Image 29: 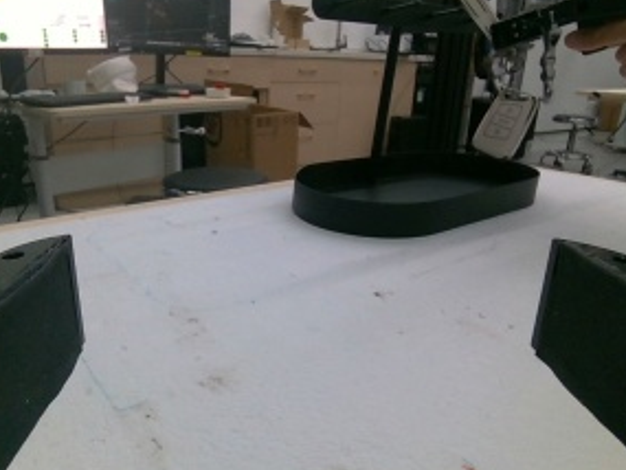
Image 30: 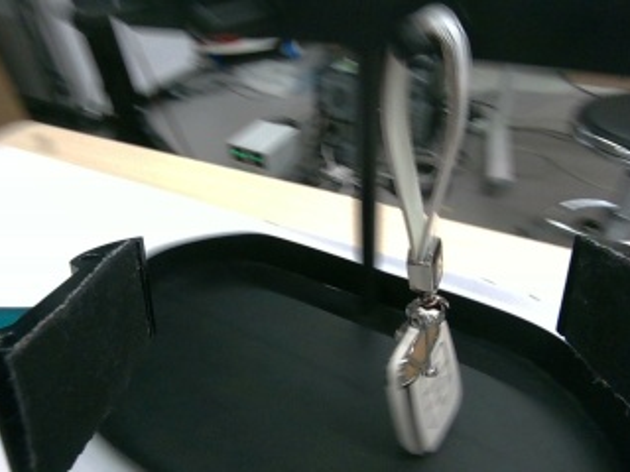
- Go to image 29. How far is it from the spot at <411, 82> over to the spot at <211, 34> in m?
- roughly 1.31 metres
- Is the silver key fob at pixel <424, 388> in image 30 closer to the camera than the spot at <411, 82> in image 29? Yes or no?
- yes
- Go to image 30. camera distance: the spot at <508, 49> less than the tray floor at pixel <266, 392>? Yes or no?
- yes
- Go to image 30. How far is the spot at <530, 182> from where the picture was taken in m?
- roughly 1.61 metres
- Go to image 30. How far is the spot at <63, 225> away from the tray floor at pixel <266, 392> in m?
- roughly 0.25 metres
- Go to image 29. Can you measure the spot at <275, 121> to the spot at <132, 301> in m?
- roughly 1.78 metres
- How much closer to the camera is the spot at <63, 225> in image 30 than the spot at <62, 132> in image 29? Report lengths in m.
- 1.13 metres
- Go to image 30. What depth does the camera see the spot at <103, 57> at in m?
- roughly 1.13 metres
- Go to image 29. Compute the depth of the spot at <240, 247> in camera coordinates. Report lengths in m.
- roughly 0.39 metres
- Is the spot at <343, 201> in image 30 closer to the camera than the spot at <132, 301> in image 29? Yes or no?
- no
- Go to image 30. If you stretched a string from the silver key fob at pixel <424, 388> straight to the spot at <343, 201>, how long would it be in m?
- roughly 0.23 metres
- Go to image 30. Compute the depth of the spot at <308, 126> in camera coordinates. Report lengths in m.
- roughly 1.67 metres
